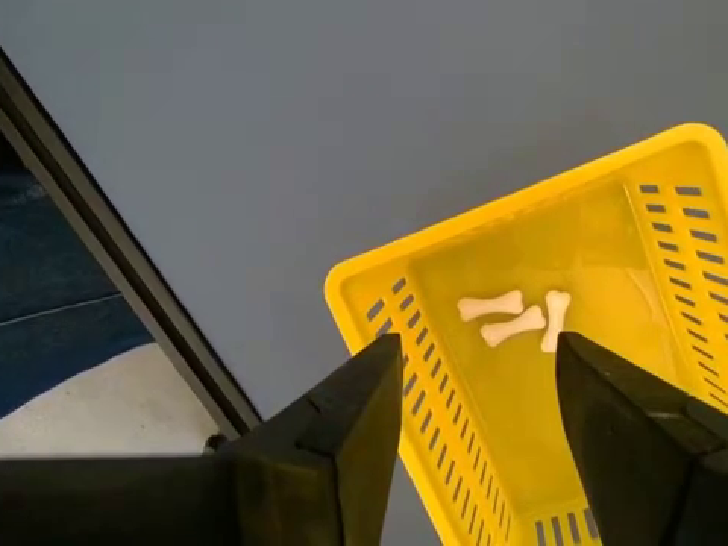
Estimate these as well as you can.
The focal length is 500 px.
Measured sideways from the fingers, the position of the yellow basket seen at [713, 305] is 75mm right.
The approach depth from the fingertips to the yellow basket seen at [713, 305] is about 45mm.
